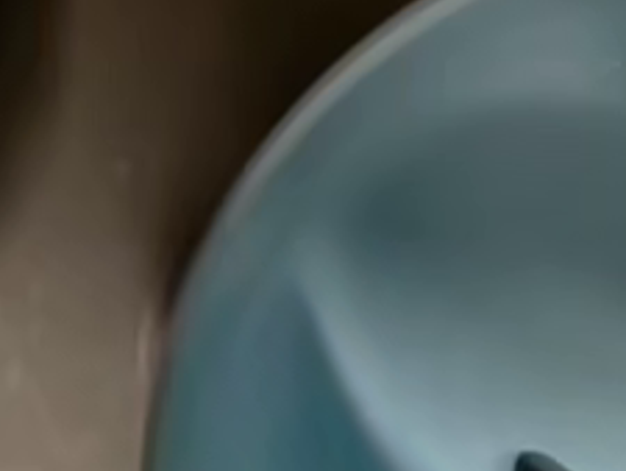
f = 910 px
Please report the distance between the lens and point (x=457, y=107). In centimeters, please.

Roughly 13.2 centimeters.

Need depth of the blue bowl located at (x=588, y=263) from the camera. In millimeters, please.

Roughly 136 millimeters.

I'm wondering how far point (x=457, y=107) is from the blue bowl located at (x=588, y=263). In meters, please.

Roughly 0.030 meters.

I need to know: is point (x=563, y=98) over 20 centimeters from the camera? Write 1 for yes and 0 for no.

0

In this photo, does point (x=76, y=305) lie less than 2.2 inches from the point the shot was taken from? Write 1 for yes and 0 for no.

0

